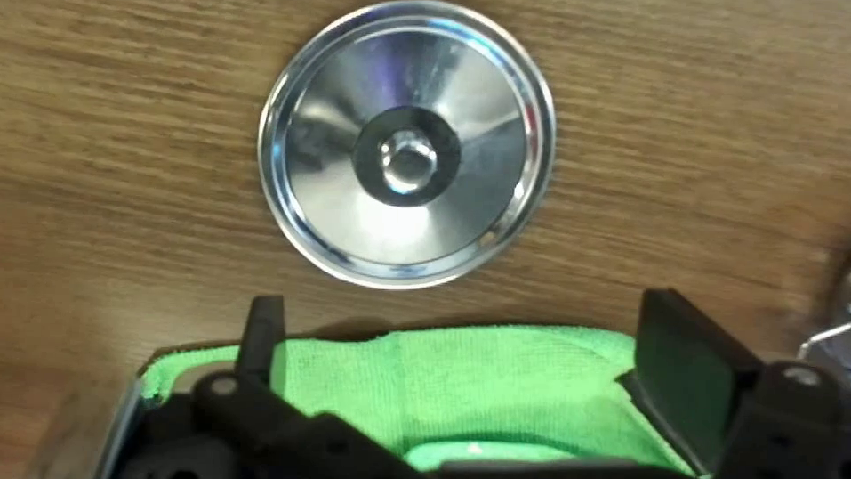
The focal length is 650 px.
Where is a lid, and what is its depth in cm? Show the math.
Location: (407, 125)
Edge pixels: (259, 144), (554, 144)
Span in pixels = 554 - 259 = 295 px
Actual span: about 9.8 cm
Distance from the camera = focal length * actual span / span in pixels = 650 * 9.8 / 295 = 21.6 cm
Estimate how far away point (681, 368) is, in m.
0.13
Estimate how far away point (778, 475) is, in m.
0.08
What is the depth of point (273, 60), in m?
0.21
